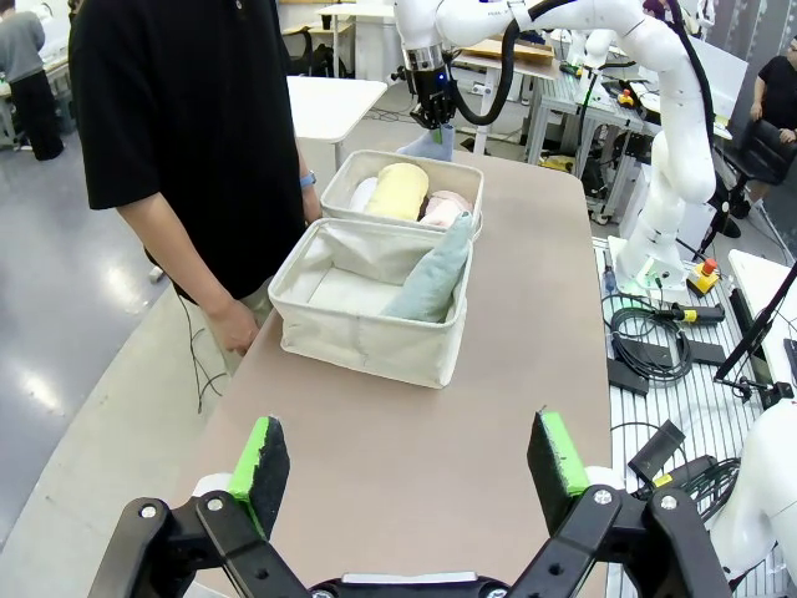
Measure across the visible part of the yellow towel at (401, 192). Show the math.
Actual span ≈ 9.3 cm
Endpoints: (377, 184), (422, 200)
Span in pixels = sqrt((422 - 377)^2 + (200 - 184)^2) = 48 px
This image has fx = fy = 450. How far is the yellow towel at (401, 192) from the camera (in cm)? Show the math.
Distance from the camera = focal length * actual span / span in pixels = 450 * 9.3 / 48 = 87.2 cm
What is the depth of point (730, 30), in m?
2.549
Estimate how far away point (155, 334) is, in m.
1.847
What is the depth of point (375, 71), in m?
3.905
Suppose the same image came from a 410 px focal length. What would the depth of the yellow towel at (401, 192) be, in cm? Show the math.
Distance from the camera = focal length * actual span / span in pixels = 410 * 9.3 / 48 = 79.4 cm
